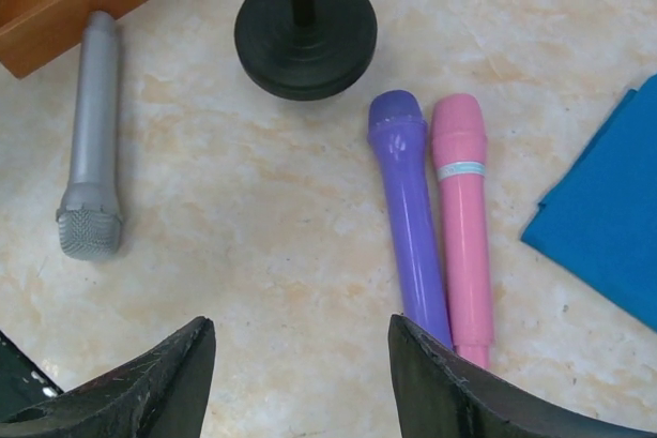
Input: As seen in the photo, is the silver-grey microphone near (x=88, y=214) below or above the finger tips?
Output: Above
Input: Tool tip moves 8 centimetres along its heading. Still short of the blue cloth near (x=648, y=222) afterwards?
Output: Yes
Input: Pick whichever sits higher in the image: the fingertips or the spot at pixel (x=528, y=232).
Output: The spot at pixel (x=528, y=232)
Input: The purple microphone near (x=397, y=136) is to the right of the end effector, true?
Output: Yes
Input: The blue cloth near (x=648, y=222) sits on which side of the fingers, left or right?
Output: right
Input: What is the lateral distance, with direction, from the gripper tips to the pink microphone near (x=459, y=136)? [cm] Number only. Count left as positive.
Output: -11.9
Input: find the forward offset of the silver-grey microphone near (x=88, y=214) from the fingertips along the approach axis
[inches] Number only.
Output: 6.9
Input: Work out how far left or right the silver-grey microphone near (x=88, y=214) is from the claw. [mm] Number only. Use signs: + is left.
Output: 168
